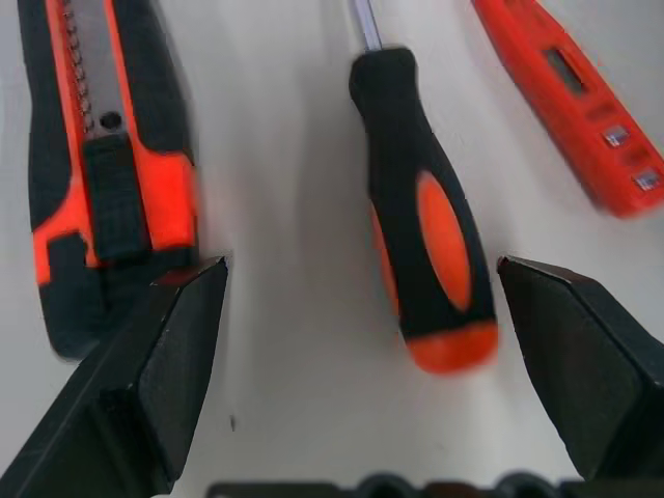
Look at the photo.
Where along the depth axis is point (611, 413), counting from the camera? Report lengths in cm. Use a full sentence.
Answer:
Seen from the camera, point (611, 413) lies at a depth of 6.3 cm.
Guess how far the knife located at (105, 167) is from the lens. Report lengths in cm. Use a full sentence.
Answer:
The distance from the camera to the knife located at (105, 167) comes out to 9.6 cm.
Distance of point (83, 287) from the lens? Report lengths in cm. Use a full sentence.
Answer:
From where the picture was taken, point (83, 287) is about 9.0 cm away.
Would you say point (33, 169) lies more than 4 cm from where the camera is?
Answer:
Yes
